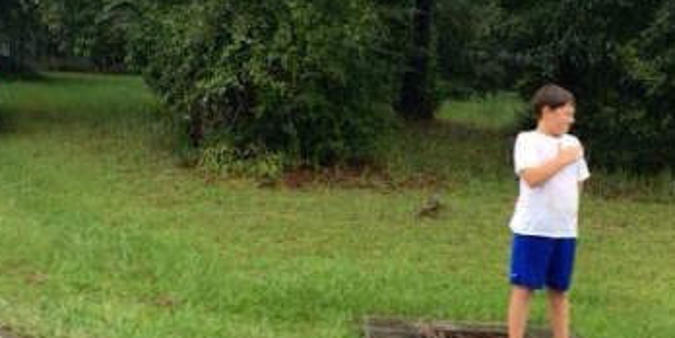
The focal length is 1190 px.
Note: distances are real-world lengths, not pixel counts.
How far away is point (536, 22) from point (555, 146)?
1277 centimetres

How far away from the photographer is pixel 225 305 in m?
8.06

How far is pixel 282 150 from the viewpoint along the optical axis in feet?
48.8

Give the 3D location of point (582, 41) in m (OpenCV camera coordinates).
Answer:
(3.70, -1.92, 17.75)

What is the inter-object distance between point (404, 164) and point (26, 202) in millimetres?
5708

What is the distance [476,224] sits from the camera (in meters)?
11.7

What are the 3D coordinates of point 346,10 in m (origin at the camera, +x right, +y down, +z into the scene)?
(0.11, -1.96, 14.79)

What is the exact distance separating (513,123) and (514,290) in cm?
1988

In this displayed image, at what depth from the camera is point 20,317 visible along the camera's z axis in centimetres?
750

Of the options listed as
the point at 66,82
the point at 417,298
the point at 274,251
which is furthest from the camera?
the point at 66,82

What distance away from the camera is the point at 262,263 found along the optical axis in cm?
940

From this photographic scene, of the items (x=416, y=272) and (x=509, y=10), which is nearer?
(x=416, y=272)

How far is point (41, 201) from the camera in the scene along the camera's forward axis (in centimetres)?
1198

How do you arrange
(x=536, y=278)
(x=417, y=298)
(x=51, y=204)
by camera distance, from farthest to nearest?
1. (x=51, y=204)
2. (x=417, y=298)
3. (x=536, y=278)

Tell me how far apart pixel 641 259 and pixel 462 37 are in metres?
17.4

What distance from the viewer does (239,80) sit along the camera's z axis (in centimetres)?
1476

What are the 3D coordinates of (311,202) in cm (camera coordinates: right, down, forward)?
(-28, 37, 1281)

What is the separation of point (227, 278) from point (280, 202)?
403 cm

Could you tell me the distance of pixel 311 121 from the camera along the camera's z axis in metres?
14.9

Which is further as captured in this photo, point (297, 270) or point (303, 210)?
point (303, 210)

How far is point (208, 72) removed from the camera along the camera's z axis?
15.0 metres

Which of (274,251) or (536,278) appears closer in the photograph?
(536,278)

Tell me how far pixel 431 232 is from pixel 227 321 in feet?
13.0
